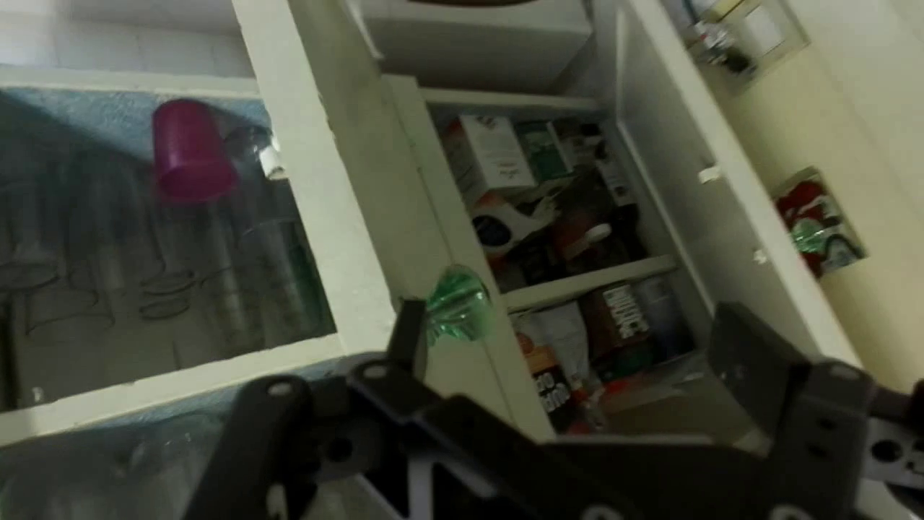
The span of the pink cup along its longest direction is 10.6 centimetres.
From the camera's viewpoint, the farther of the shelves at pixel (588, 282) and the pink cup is the shelves.
